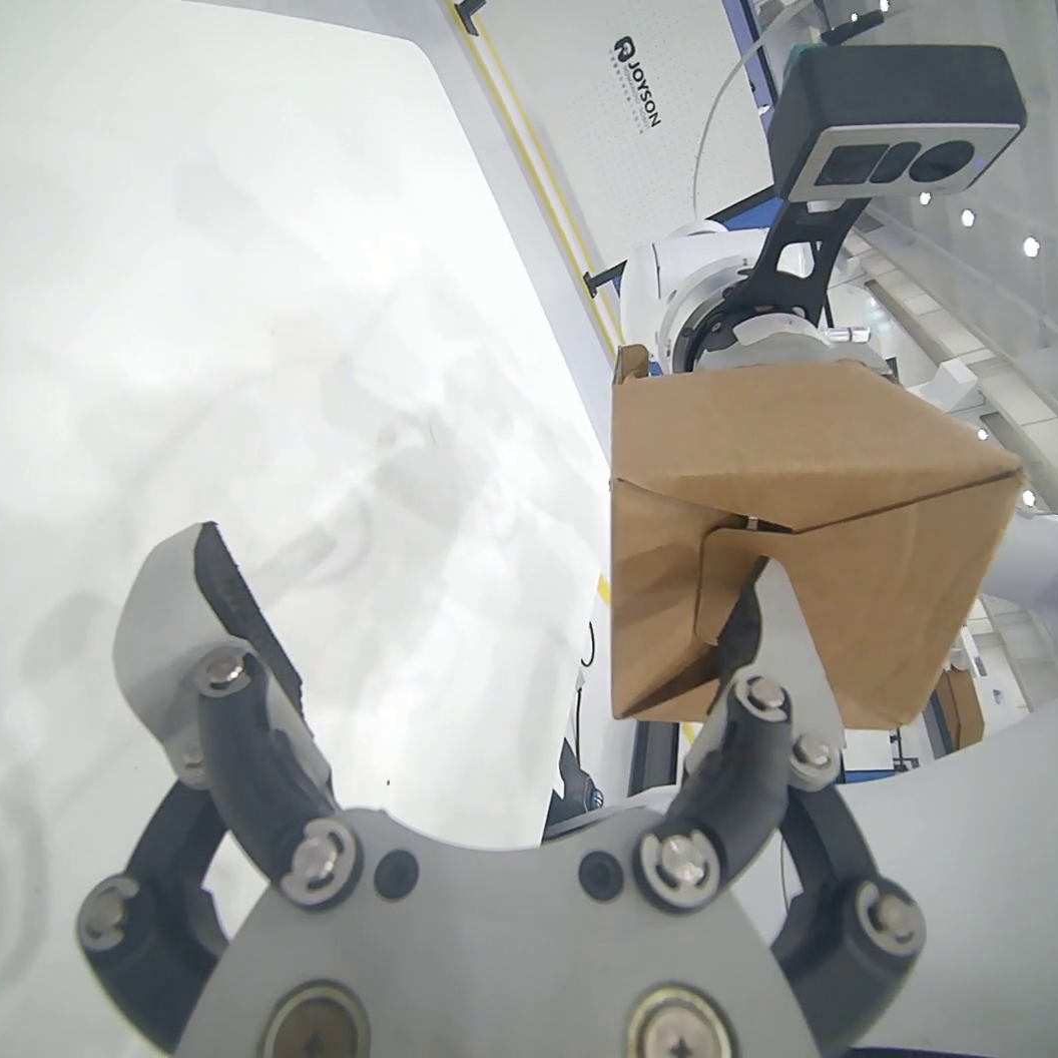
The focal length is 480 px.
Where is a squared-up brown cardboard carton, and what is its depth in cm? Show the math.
Location: (879, 501)
Opposite edges: (612, 531), (997, 546)
Apparent span = sqrt((997 - 612)^2 + (546 - 531)^2) = 385 px
Real span ≈ 8.2 cm
Depth = focal length * real span / apparent span = 480 * 8.2 / 385 = 10.2 cm
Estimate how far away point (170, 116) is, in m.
0.229
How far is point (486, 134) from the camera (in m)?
2.148
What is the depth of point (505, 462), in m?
0.464
